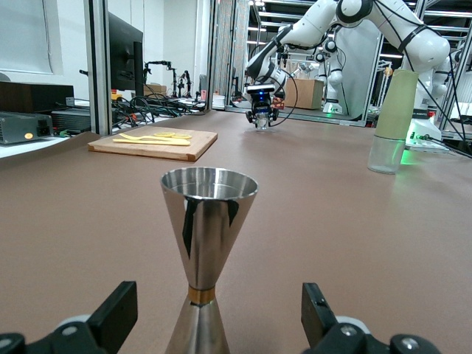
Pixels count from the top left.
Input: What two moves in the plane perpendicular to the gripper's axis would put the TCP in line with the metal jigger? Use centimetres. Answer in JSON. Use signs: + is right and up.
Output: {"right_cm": -0.2, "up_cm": 5.8}
